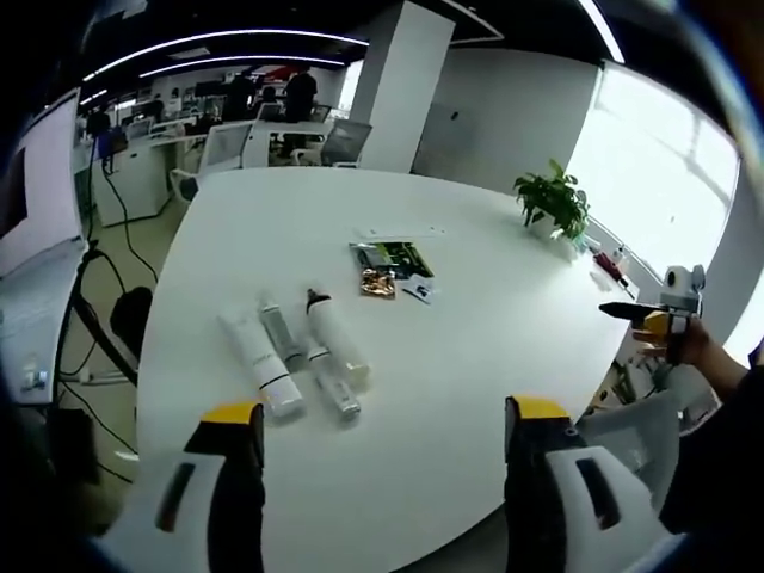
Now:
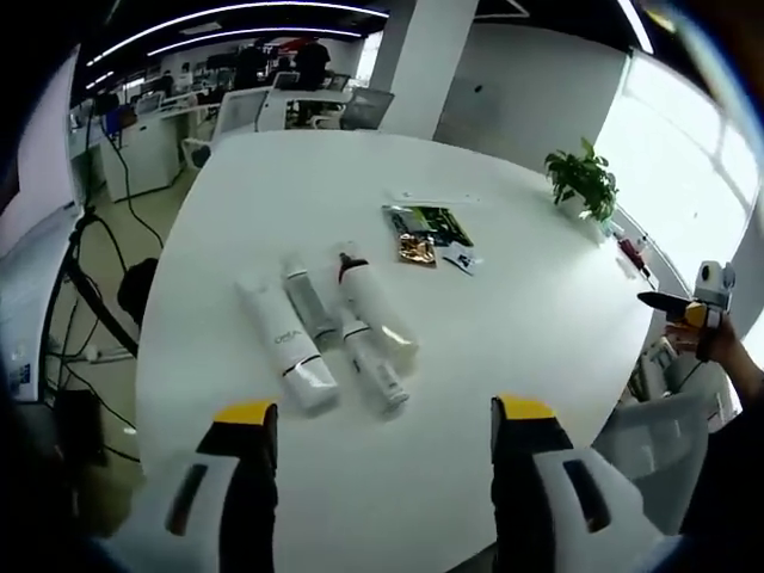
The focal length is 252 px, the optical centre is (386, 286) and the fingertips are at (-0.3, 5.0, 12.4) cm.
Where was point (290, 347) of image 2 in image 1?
[265, 368]
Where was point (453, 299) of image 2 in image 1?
[409, 327]
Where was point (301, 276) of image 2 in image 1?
[274, 310]
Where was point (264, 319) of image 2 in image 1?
[243, 345]
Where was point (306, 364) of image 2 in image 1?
[276, 381]
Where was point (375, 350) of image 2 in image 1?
[333, 370]
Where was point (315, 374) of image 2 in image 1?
[284, 389]
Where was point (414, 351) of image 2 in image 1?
[367, 372]
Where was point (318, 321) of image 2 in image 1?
[287, 347]
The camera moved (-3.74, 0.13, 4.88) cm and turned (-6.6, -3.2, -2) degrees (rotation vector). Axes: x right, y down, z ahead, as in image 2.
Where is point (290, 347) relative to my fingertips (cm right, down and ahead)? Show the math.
Match in image 1: (265, 368)
Lens distortion: too large to triangulate
Depth ≈ 21.6 cm
Right of the camera ≈ -8.8 cm
Down from the camera ≈ 5.6 cm
Offset = (right, down, depth) - fingertips = (-8.8, 5.6, 21.6) - (-0.3, 5.0, 12.4) = (-8.5, 0.6, 9.2) cm
Between the fingers? no
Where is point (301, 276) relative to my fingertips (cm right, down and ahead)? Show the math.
Match in image 1: (274, 310)
Lens distortion: too large to triangulate
Depth ≈ 27.8 cm
Right of the camera ≈ -9.8 cm
Down from the camera ≈ -1.2 cm
Offset = (right, down, depth) - fingertips = (-9.8, -1.2, 27.8) - (-0.3, 5.0, 12.4) = (-9.5, -6.2, 15.4) cm
Between the fingers? no
